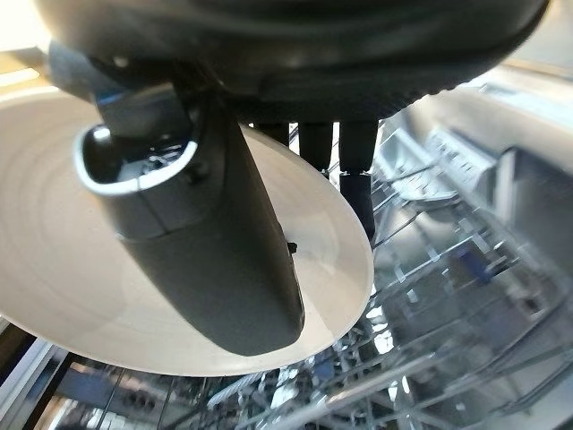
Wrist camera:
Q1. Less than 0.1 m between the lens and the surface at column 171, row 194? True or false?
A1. True.

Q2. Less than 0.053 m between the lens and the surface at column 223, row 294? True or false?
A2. False.

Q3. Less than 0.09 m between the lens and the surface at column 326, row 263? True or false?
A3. False.

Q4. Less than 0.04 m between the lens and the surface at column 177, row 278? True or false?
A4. False.

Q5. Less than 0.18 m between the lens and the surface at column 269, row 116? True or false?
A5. True.

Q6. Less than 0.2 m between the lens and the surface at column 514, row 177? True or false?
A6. False.

